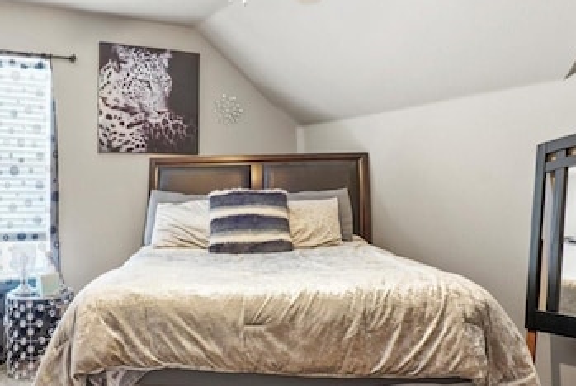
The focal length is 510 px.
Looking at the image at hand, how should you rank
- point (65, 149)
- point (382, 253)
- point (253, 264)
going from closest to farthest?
1. point (253, 264)
2. point (382, 253)
3. point (65, 149)

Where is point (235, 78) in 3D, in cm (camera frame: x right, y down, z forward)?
(-47, -97, 437)

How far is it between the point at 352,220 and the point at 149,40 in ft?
6.82

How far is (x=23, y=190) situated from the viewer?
3.35 metres

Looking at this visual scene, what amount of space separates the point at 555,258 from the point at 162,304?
6.83 ft

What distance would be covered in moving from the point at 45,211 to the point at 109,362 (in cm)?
220

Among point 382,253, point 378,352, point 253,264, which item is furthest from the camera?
point 382,253

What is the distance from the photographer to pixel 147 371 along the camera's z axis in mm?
1687

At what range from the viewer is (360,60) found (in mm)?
3631

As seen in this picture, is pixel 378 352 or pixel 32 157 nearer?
pixel 378 352

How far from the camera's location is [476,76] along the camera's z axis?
3277 mm

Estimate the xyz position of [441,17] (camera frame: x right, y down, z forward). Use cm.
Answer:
(82, -97, 305)

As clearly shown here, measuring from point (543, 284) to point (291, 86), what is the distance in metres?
2.30

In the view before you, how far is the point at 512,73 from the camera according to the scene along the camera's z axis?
3.11 meters

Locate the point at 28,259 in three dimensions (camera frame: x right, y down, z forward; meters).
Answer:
(-1.81, 0.47, 3.32)

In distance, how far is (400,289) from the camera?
1812 millimetres

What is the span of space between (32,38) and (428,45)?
264 cm

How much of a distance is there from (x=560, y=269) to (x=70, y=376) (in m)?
2.40

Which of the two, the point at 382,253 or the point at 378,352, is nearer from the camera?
the point at 378,352

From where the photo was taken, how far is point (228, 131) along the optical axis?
14.2 feet

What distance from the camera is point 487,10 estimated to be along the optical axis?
2.87m

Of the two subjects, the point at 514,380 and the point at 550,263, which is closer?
the point at 514,380

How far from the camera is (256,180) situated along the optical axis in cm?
395
